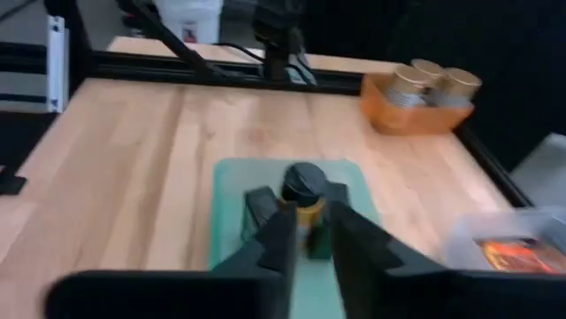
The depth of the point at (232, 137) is 475 millimetres.
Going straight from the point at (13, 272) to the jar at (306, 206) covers 300 millimetres.
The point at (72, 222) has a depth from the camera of 330 millimetres.
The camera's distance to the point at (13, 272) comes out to 285 millimetres.
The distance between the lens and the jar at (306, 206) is 279 millimetres.
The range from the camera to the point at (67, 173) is 377 millimetres.
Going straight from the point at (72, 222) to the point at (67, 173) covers 83 millimetres.
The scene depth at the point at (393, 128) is 532 millimetres.
